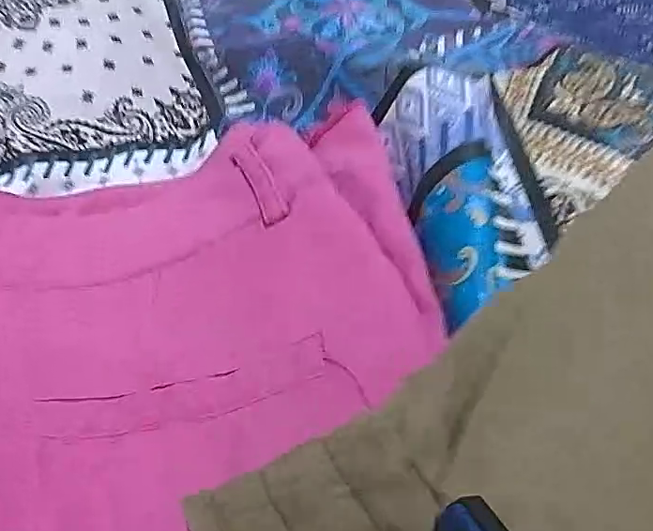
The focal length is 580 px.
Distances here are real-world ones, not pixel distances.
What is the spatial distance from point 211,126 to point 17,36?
0.410ft

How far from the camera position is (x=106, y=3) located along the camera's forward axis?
0.30 m

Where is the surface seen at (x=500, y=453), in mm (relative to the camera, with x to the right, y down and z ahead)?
(40, 40, 119)

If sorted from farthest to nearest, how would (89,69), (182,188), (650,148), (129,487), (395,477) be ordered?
1. (89,69)
2. (182,188)
3. (650,148)
4. (129,487)
5. (395,477)

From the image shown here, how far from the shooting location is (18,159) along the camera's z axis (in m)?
0.24

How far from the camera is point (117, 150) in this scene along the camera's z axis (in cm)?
26.4

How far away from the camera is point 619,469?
0.360 feet

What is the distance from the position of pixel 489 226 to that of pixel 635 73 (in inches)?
4.10

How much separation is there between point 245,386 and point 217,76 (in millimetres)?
190

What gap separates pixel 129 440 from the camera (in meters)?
0.16

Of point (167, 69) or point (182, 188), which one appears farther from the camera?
point (167, 69)

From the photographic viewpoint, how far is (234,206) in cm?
21.5

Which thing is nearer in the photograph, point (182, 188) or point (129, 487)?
point (129, 487)

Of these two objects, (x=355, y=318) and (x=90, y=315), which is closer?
(x=355, y=318)

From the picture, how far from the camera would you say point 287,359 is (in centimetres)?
16.8

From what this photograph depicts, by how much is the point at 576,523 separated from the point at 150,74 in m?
0.28

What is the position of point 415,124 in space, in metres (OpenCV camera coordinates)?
(0.033, -0.050, 0.200)

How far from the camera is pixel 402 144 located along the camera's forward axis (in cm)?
20.2

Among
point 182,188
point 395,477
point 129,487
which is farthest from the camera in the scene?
point 182,188

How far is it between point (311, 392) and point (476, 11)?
27.9cm

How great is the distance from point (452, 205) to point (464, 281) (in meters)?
0.03

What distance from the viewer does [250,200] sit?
8.36 inches

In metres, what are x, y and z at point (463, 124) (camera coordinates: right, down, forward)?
(0.048, -0.049, 0.191)
